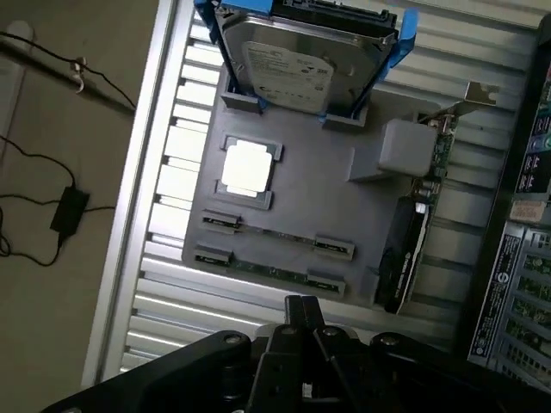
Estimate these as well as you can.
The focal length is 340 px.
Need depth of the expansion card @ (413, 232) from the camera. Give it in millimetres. About 254 mm
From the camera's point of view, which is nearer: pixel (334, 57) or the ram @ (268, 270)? Pixel (334, 57)
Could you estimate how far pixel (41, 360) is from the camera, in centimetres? About 125.8 cm
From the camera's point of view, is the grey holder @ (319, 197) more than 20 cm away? Yes
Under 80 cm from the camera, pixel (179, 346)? Yes
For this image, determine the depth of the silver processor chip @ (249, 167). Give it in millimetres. About 316 mm
